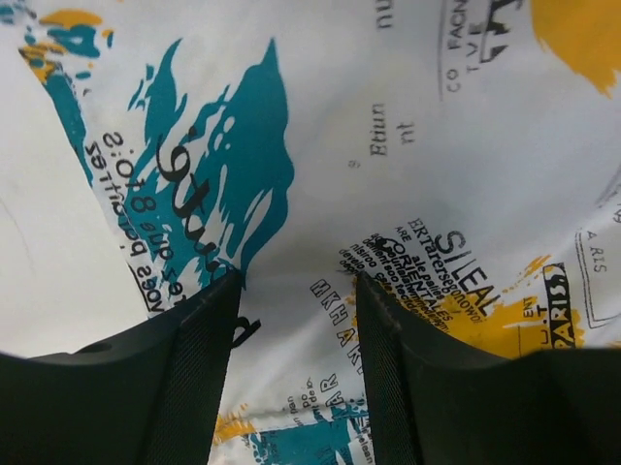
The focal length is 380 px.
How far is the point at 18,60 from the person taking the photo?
117 mm

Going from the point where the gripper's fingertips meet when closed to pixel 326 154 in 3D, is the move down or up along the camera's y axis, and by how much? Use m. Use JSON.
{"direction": "up", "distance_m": 0.043}

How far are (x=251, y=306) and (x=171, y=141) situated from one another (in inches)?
2.65

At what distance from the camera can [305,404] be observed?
161 millimetres

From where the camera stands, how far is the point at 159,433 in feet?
0.23

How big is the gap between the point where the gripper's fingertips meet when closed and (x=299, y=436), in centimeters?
7.3

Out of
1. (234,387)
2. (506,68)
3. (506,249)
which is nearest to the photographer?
(506,68)

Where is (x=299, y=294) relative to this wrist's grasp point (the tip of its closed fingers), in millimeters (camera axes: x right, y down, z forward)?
(2, 6, -2)

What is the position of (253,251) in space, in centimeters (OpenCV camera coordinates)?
(-2.1, 0.6, 14.0)

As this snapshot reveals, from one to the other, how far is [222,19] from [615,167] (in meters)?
0.13

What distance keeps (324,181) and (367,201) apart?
16 mm

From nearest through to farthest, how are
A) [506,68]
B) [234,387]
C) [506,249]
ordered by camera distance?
[506,68]
[506,249]
[234,387]

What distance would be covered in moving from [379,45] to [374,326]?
0.08m

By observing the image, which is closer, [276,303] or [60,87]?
[60,87]

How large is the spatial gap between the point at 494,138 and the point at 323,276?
2.94 inches

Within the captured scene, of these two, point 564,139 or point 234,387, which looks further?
point 234,387

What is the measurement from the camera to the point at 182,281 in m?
0.15

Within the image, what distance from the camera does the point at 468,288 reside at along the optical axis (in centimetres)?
13.9

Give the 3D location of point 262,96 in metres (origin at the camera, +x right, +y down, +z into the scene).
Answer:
(-0.015, -0.043, 0.118)

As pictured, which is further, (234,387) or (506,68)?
(234,387)

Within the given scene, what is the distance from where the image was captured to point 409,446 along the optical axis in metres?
0.07

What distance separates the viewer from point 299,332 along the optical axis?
0.501 feet

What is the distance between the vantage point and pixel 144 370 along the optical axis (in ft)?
0.21

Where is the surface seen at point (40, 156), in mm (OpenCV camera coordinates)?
(-93, -28, 130)

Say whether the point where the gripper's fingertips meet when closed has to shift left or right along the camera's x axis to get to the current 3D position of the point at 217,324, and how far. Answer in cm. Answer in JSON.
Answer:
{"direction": "left", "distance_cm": 2.1}

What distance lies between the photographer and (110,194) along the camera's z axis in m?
0.14

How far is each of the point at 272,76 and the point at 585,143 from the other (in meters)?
0.10
